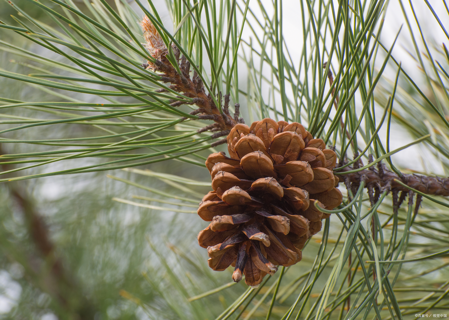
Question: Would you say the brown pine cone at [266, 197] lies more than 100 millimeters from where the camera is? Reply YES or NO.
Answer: YES

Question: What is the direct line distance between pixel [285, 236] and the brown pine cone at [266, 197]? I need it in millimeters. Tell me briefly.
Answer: 16 millimeters or so.

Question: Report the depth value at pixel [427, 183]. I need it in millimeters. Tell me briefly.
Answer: Roughly 182 millimeters from the viewpoint.

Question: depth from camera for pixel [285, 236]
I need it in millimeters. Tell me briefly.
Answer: Close to 154 millimeters.

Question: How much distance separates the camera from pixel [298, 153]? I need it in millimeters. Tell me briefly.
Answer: Roughly 154 millimeters from the viewpoint.

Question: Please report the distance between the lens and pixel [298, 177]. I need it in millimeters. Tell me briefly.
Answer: Roughly 151 millimeters.

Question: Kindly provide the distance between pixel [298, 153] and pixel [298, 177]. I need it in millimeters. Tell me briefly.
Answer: The distance is about 10 millimeters.

